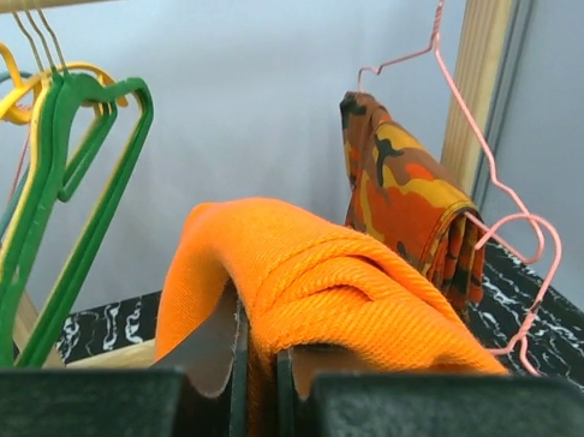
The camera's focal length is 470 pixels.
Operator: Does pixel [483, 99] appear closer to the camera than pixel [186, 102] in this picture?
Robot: Yes.
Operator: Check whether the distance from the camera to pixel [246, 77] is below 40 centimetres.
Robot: No.
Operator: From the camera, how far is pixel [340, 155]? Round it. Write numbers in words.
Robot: Eighty-six centimetres.
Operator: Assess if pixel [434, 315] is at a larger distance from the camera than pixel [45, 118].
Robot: No.
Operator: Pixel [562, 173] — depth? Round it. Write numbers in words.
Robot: Eighty-one centimetres.
